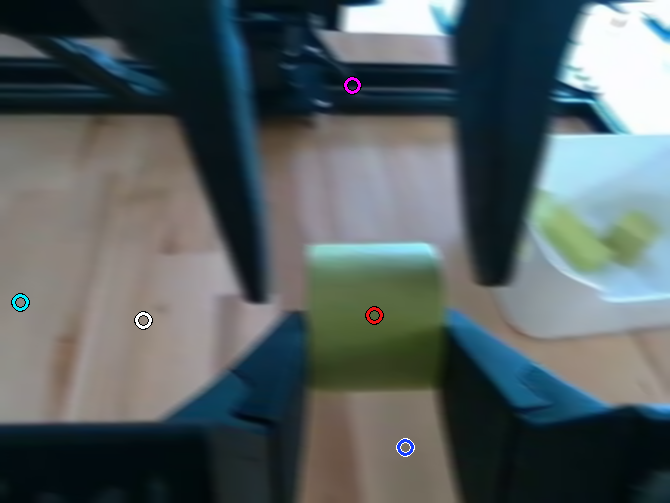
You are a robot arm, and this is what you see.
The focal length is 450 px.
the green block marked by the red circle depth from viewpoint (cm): 9.3
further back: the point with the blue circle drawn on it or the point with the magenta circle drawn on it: point with the magenta circle drawn on it
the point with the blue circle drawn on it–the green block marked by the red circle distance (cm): 22.1
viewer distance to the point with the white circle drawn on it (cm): 31.5
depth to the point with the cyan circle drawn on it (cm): 31.3
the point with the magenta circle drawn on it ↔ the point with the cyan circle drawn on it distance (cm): 38.1
